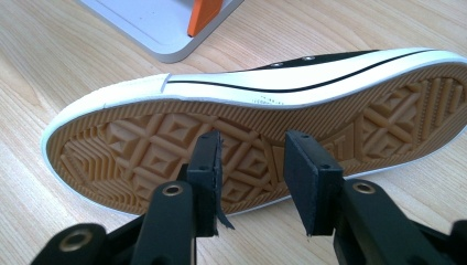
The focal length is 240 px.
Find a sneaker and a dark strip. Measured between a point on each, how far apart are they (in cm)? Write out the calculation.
Sneaker: pixel (377, 102), depth ~ 12.5 cm
Dark strip: pixel (264, 91), depth ~ 12.3 cm
Offset in the image plane ~ 6.0 cm
Depth offset = 12.5 - 12.3 = 0.2 cm
Straight-line distance = sqrt(offset in the image plane**2 + depth offset**2) = sqrt(6.0**2 + 0.2**2) = 6.0 cm
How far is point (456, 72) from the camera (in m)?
0.122
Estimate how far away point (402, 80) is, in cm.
12.0
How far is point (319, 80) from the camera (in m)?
0.128
